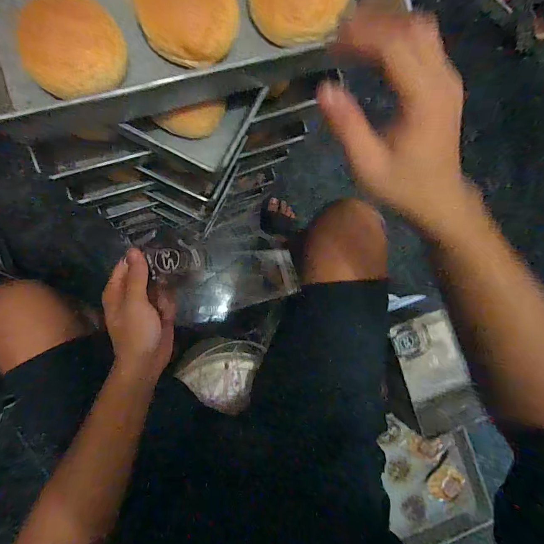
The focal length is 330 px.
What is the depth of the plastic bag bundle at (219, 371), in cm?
59.5
